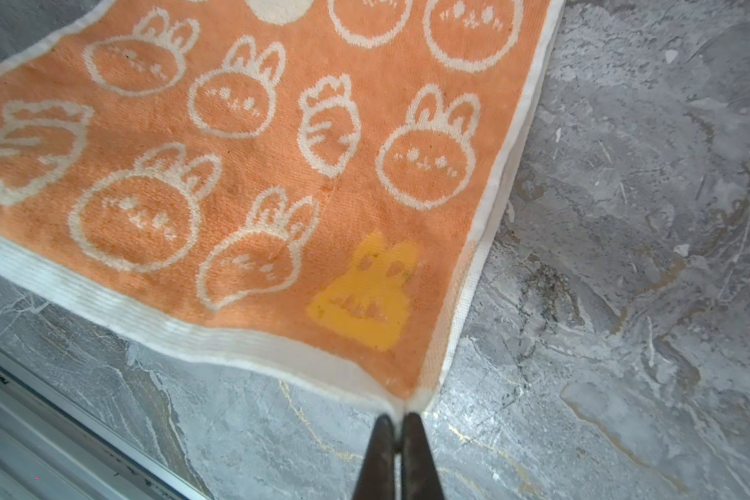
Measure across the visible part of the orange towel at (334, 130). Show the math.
Actual size ≈ 26.5 cm
Edge pixels: (37, 44), (511, 182)
Size in the image = √((511 − 37)² + (182 − 44)²) = 494 px
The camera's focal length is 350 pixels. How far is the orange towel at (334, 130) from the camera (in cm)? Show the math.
Distance = focal length × actual size ÷ size in the image = 350 × 26.5 ÷ 494 = 18.8 cm
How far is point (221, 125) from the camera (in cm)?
19.4
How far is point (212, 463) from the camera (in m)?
0.232
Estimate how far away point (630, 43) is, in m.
0.169
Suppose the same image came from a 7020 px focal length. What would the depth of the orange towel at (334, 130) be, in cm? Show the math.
Distance = focal length × actual size ÷ size in the image = 7020 × 26.5 ÷ 494 = 376.6 cm
